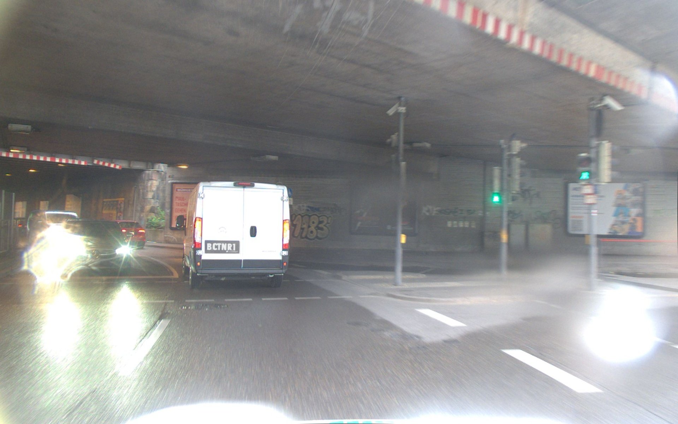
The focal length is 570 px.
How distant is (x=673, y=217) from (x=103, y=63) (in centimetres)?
2768

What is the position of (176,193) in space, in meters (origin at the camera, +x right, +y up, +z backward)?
(-10.29, 0.90, -34.89)

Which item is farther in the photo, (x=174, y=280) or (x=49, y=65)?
(x=174, y=280)

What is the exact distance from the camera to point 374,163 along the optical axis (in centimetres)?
2852

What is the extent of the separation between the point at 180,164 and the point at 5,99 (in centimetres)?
1377

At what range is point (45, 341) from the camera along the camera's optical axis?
6.71m

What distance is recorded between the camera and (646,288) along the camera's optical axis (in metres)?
12.4

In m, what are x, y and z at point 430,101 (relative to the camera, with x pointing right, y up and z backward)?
(2.12, 2.52, -14.06)

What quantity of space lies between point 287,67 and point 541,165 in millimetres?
20555

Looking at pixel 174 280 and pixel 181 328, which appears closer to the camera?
pixel 181 328

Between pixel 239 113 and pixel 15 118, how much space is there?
737 cm

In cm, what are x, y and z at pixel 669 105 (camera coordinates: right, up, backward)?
(778, 235, -1365)

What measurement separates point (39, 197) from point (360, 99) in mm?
48996

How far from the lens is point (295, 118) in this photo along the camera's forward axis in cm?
1720

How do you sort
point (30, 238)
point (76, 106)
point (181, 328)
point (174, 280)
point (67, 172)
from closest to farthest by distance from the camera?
point (181, 328) < point (174, 280) < point (76, 106) < point (30, 238) < point (67, 172)

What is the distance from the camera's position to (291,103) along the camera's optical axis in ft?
48.8

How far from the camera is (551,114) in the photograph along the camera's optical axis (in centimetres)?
1507

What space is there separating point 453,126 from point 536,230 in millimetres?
14466

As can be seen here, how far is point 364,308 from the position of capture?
9443mm

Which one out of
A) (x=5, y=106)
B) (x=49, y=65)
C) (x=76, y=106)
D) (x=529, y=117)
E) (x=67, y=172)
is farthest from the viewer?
(x=67, y=172)

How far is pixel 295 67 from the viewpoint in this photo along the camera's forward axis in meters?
11.3

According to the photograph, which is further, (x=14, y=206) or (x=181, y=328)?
(x=14, y=206)

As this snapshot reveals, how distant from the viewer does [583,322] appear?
8.23m
